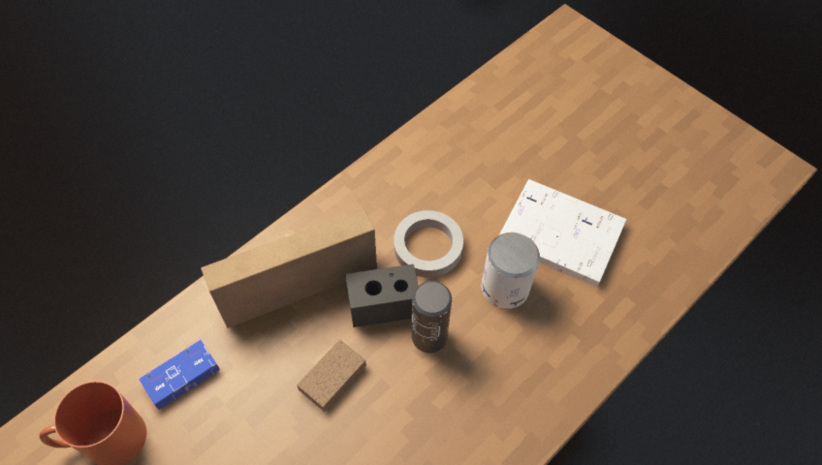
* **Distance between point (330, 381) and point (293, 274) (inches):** 6
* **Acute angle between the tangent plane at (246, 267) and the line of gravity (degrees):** 90
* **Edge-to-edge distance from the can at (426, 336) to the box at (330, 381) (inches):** 3
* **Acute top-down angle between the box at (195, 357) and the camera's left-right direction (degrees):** 37
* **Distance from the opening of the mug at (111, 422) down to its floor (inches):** 4
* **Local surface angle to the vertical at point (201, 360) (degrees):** 90
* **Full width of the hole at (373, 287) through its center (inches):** 1
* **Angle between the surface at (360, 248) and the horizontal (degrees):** 90
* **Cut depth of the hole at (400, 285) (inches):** 1
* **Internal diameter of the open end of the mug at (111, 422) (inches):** 3
